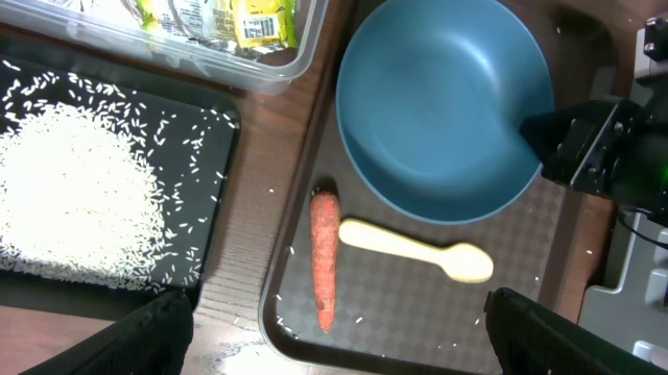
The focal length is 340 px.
Suppose the smooth yellow spoon seen at (x=462, y=259) leans over sideways onto the carrot seen at (x=326, y=213). Which side of the smooth yellow spoon seen at (x=462, y=259) should be propped, right or left, camera's view? left
If the photo were rotated a quarter turn counterclockwise, would the smooth yellow spoon seen at (x=462, y=259) end up nearer the top or bottom? top
